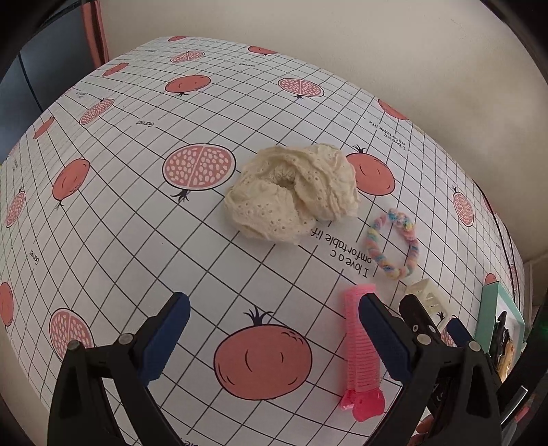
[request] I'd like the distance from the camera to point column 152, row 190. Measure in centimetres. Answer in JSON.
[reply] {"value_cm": 17}
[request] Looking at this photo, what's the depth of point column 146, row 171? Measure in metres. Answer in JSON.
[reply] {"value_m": 0.18}
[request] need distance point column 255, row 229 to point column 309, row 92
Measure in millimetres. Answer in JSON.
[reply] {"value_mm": 255}
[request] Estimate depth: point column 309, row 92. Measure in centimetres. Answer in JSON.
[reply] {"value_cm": 26}
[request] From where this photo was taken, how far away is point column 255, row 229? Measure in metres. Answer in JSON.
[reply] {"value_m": 0.13}
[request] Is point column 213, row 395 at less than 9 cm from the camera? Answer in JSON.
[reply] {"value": false}
